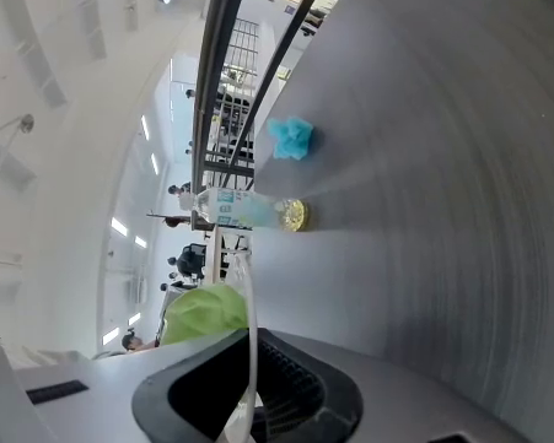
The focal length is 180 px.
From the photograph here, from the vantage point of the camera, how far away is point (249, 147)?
10.689ft

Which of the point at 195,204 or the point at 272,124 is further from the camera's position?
the point at 272,124

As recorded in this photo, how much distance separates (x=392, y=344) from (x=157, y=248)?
15.808ft

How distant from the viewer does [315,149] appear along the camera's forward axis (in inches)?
12.92

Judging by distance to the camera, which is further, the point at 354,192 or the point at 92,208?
the point at 92,208

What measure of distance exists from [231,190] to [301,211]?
125 mm

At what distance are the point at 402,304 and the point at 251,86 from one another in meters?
4.51

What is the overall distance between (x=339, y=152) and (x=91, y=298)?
8.851 ft

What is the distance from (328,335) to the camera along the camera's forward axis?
0.735 feet

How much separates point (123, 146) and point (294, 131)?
3010mm

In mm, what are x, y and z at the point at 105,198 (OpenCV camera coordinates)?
(-2183, -366, 1812)

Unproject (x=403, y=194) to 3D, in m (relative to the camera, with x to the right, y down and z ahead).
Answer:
(0.126, -0.029, 0.170)

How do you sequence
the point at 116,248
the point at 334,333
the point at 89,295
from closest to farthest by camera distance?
the point at 334,333 → the point at 89,295 → the point at 116,248

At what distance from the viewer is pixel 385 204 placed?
0.19 metres

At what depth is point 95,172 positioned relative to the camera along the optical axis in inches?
68.05

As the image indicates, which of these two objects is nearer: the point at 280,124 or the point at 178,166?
the point at 280,124

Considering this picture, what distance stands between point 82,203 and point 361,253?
2.79 metres

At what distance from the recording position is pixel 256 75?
3.60 meters

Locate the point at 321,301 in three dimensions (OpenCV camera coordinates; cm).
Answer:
(6.7, 11.5, 25.5)

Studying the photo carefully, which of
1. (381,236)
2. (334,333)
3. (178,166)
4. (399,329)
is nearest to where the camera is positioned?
(399,329)

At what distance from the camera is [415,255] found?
5.88 inches

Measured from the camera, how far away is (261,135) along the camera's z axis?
2.136ft

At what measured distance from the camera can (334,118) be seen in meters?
0.28
